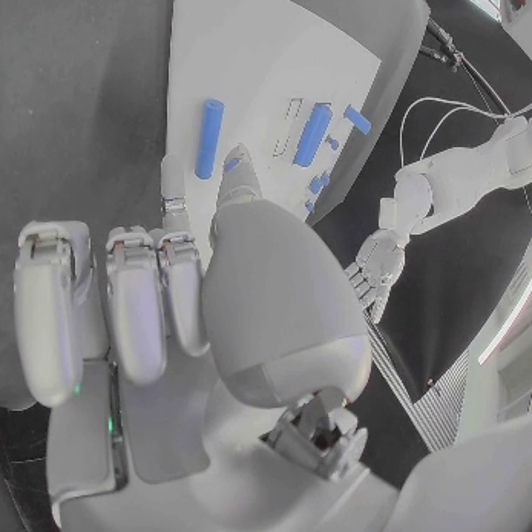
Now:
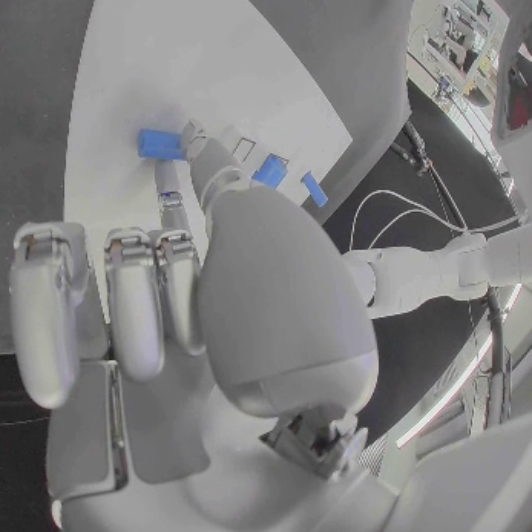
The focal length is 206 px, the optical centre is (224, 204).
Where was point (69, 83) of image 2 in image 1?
[159, 110]
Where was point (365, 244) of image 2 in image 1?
[416, 156]
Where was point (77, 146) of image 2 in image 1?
[173, 155]
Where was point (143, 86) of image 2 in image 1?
[215, 90]
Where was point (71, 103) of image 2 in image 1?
[162, 124]
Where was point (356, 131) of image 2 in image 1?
[382, 51]
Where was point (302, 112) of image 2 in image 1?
[332, 58]
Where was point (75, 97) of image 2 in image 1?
[168, 118]
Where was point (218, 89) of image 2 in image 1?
[266, 69]
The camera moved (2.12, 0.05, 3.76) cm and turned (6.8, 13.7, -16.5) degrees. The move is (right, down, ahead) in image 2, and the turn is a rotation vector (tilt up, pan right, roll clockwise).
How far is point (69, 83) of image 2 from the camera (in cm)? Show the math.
Match in image 1: (159, 110)
Lens distortion: too large to triangulate
Depth by eye ≈ 8.0 cm
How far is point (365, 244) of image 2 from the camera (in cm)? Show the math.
Match in image 1: (416, 156)
Lens distortion: too large to triangulate
Depth by eye ≈ 73.6 cm
